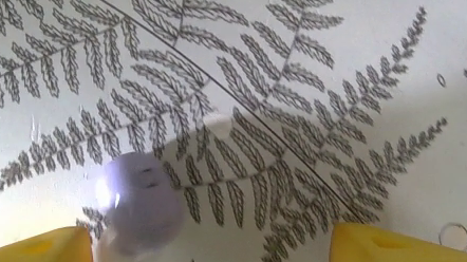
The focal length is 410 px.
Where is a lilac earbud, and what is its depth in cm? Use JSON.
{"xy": [146, 212], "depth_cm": 9.4}
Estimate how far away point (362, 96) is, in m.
0.101
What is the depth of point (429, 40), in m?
0.102
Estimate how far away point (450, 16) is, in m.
0.103
